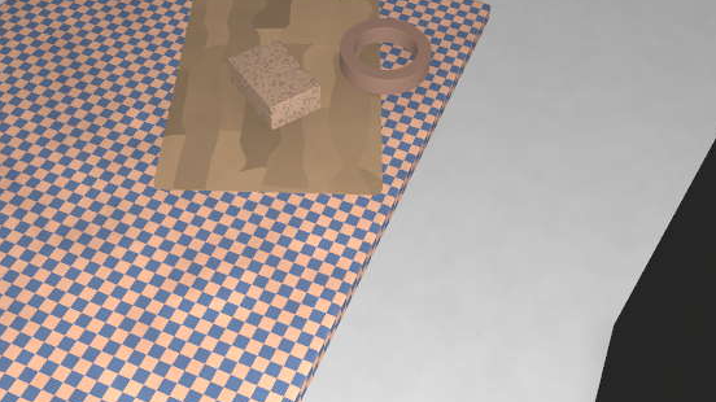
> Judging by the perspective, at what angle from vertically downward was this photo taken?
around 38°
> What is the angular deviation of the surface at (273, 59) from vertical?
around 90°
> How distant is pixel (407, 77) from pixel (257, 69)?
around 17.2 cm
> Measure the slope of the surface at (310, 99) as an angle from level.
around 89°
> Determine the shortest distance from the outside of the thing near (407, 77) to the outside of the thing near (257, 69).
around 5.2 cm
